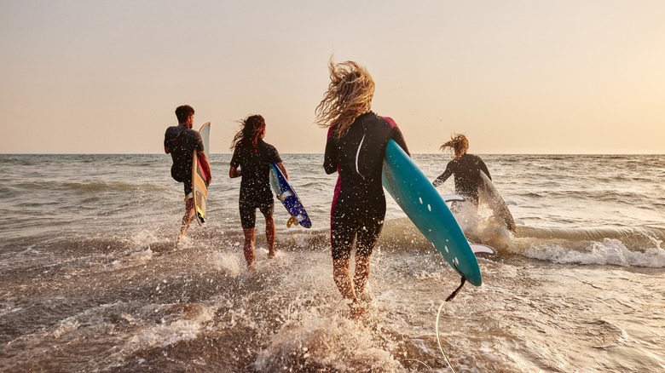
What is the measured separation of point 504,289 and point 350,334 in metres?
2.19

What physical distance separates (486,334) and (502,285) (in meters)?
1.48

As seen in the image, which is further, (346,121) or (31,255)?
(31,255)

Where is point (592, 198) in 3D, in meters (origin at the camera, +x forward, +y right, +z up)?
(12.57, 8.44, -0.40)

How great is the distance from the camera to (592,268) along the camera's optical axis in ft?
17.2

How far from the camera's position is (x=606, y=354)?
2828mm

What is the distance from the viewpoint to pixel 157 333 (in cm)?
306

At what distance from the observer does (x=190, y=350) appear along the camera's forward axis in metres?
2.80

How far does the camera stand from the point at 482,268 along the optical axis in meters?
5.11

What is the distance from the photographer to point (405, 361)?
2.69 meters

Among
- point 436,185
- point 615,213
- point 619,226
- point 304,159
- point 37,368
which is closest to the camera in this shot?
point 37,368

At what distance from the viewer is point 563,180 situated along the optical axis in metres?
19.2

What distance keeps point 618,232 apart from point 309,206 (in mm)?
6669

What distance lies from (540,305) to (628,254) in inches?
117

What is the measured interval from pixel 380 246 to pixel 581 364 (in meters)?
3.90

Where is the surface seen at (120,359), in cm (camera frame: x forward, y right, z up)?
(266, -145, -119)

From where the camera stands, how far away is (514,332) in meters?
3.17

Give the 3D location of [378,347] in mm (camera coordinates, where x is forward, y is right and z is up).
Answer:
(2852, 335, -1188)

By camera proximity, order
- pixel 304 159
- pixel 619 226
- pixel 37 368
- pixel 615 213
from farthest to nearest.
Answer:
pixel 304 159 → pixel 615 213 → pixel 619 226 → pixel 37 368

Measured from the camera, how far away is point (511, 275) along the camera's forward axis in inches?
192

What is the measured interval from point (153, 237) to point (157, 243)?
0.62 m

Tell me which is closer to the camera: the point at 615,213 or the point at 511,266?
the point at 511,266

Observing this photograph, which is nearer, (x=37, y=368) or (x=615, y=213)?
(x=37, y=368)
